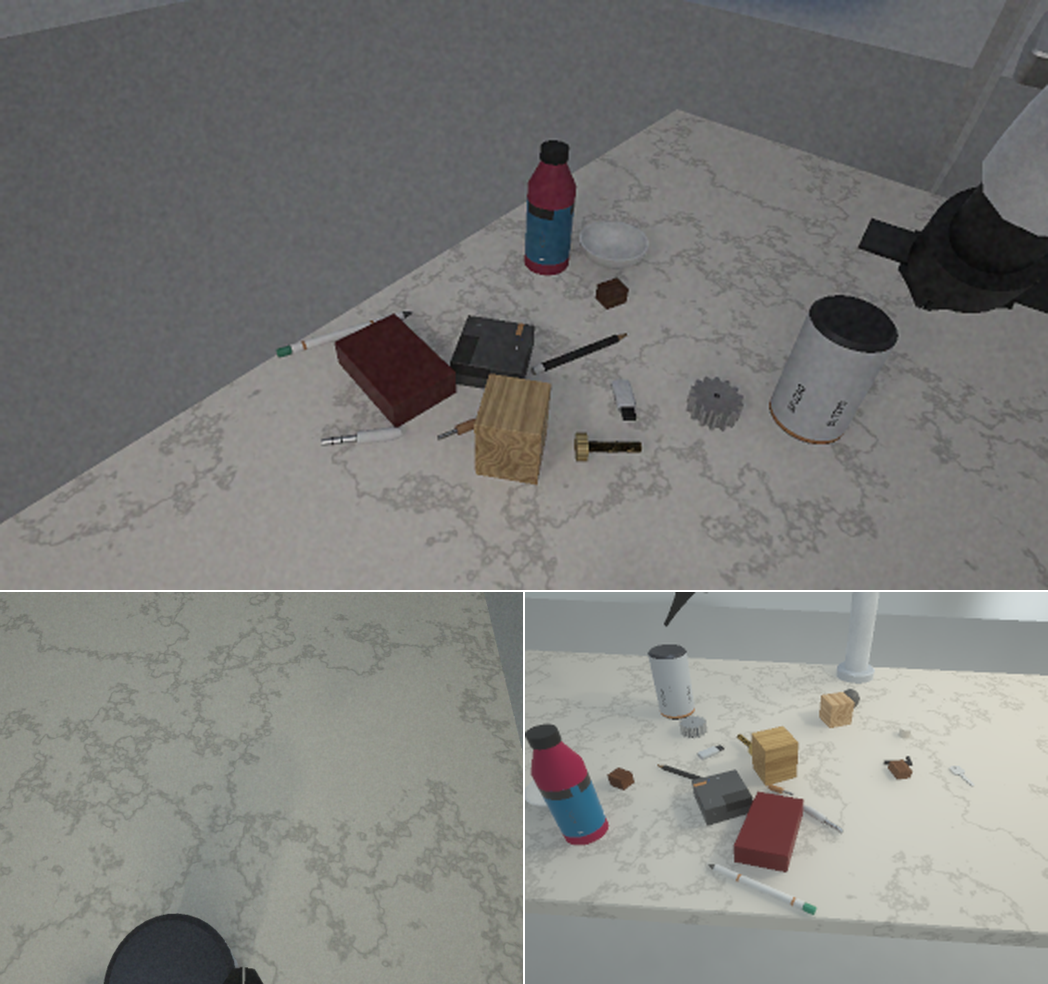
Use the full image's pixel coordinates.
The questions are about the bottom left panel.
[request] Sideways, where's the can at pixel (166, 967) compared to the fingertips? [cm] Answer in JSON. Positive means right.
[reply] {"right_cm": -3.8}
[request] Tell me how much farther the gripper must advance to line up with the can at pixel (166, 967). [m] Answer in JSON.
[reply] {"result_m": 0.026}
